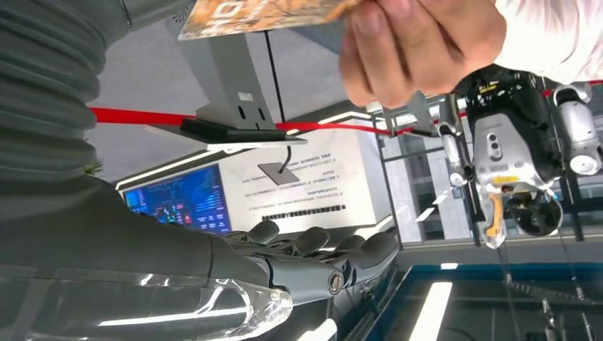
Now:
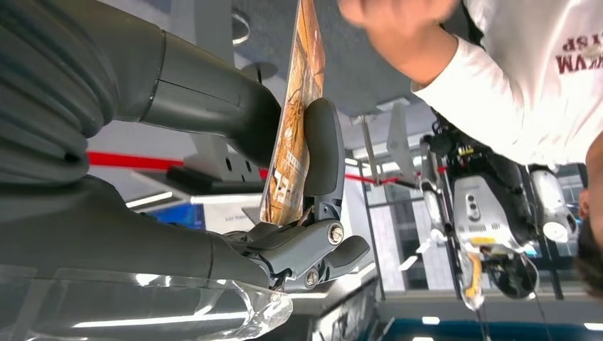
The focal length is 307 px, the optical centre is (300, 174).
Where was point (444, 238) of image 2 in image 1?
[463, 181]
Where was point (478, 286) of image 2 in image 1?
[500, 225]
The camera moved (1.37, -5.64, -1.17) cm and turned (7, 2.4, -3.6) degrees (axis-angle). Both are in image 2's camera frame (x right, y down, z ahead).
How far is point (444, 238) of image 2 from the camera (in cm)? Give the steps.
Match in image 1: (463, 181)
Lens distortion: small
Without the rotation = (463, 181) rotated by (-7, -2.4, 3.6) degrees = (447, 228)
Shift in y = 228 - 238 = -10 px
Pixels from centre = 228 - 174 = 54 px
Depth = (focal length · move down - pixels from centre · move ahead) / shift = (307 · (-5.64) - 54 · (-1.17)) / (-10) = (-1731.48 - (-63.18)) / (-10) = -1668.3 / (-10) = 166.8 cm
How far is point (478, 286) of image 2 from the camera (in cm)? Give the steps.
Match in image 1: (500, 225)
Lens distortion: small
Without the rotation = (500, 225) rotated by (-7, -2.4, 3.6) degrees = (483, 275)
Shift in y = 275 - 286 = -11 px
Pixels from centre = 275 - 174 = 101 px
Depth = (focal length · move down - pixels from centre · move ahead) / shift = (307 · (-5.64) - 101 · (-1.17)) / (-11) = (-1731.48 - (-118.17)) / (-11) = -1613.31 / (-11) = 146.7 cm
